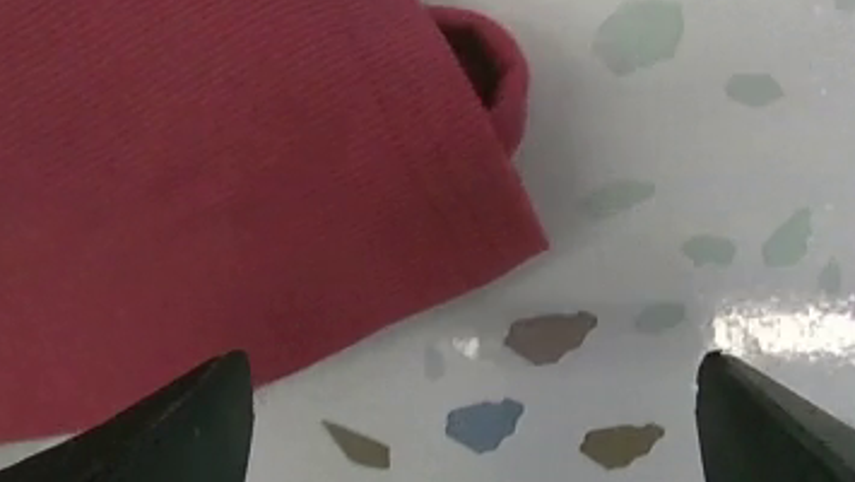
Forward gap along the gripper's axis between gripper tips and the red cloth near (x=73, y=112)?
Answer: Roughly 6.1 centimeters ahead of the tips.
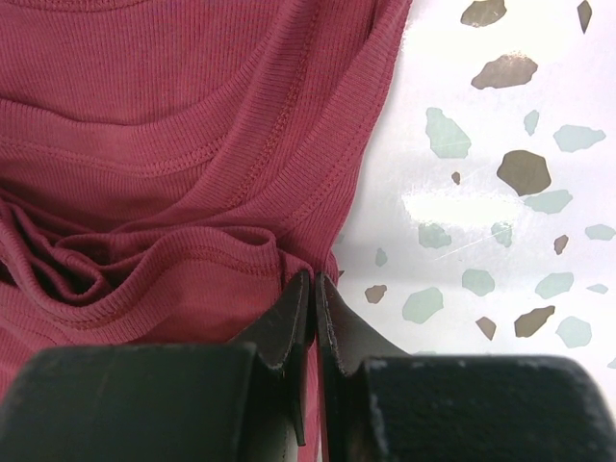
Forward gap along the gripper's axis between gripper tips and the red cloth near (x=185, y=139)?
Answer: Roughly 3.7 centimeters ahead of the tips.
